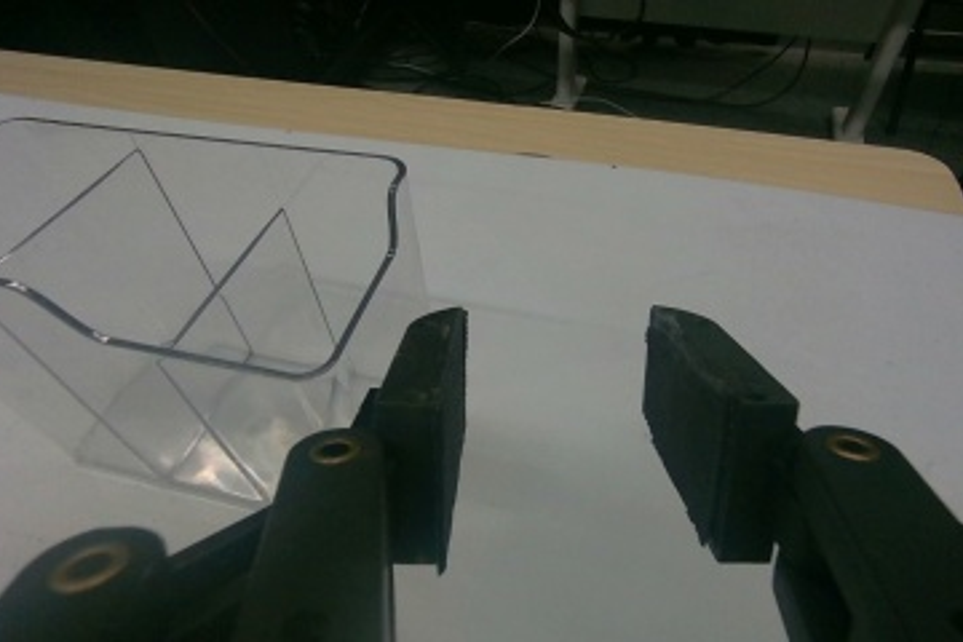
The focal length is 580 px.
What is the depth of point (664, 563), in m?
0.177
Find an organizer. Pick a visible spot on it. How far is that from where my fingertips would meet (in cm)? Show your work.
Where the fingertips would meet: pixel (550, 354), depth ≈ 11.2 cm
Organizer: pixel (191, 266), depth ≈ 21.2 cm
Ahead = object depth − fingertip depth = 21.2 − 11.2 = 10.0 cm
Right of the fingertips ≈ -12.3 cm
Down from the fingertips ≈ -2.6 cm
Distance = √(ahead² + right² + down²) = √(10.0² + (-12.3)² + (-2.6)²) = 16.1 cm
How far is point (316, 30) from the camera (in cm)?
162.6
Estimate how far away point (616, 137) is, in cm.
37.7
